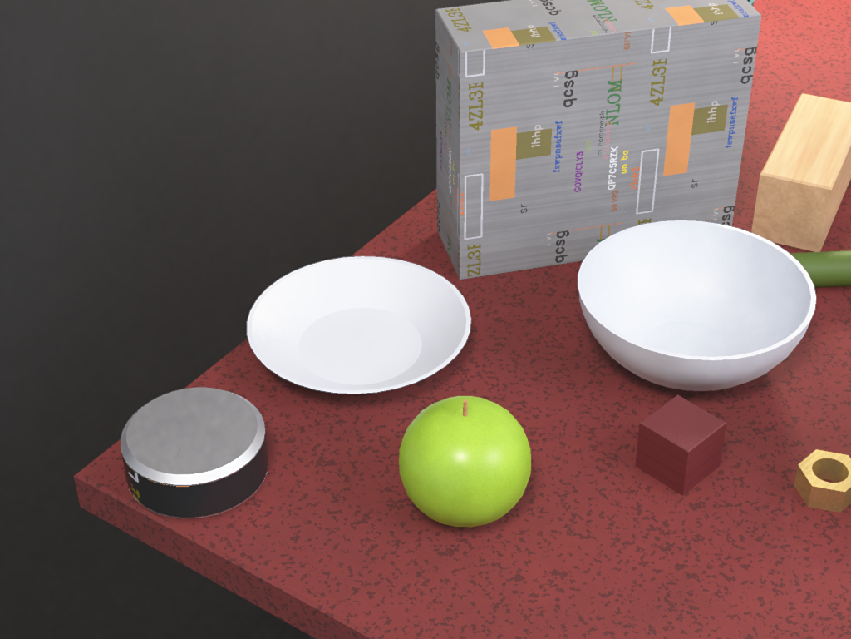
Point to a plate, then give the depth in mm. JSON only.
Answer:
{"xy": [358, 324], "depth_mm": 988}

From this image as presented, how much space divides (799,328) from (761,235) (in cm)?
18.3

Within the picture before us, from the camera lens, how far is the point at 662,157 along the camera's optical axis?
1013mm

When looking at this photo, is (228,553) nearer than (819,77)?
Yes

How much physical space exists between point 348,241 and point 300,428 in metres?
0.709

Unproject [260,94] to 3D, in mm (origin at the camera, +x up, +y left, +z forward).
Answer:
(213, 156, 1380)

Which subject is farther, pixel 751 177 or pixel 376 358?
pixel 751 177

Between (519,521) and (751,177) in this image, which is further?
(751,177)

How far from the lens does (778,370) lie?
95.1 cm

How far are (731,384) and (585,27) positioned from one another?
0.820ft

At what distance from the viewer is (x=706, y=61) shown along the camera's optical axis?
97.4cm

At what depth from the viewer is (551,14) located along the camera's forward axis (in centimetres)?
96.6

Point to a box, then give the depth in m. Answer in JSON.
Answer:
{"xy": [585, 123], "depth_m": 0.980}

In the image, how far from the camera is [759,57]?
129.5 cm

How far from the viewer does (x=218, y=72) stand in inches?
51.89

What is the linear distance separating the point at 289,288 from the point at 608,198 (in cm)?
23.2

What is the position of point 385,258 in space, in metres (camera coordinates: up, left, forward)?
(0.043, 0.028, 1.015)

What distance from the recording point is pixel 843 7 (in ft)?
4.504

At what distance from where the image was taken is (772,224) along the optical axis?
105.6cm
